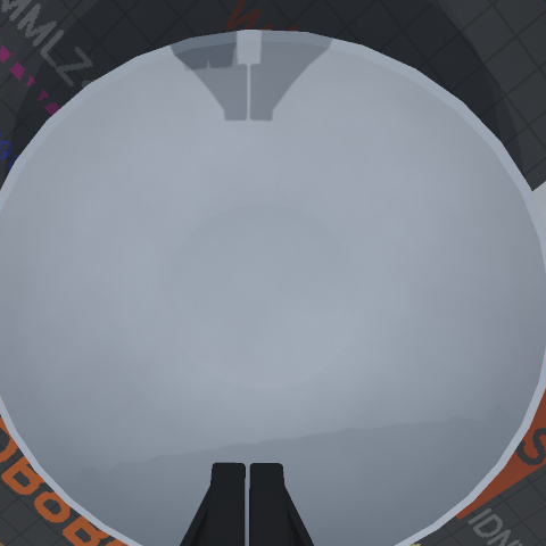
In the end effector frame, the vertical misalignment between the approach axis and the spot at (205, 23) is 101 mm up.
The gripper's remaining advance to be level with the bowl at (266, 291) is 125 mm.
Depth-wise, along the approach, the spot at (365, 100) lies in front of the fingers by 97 mm.
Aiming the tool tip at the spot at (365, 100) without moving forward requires 38 mm right and 73 mm up.
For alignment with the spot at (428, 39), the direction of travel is right.
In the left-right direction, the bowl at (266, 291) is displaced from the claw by 8 mm right.
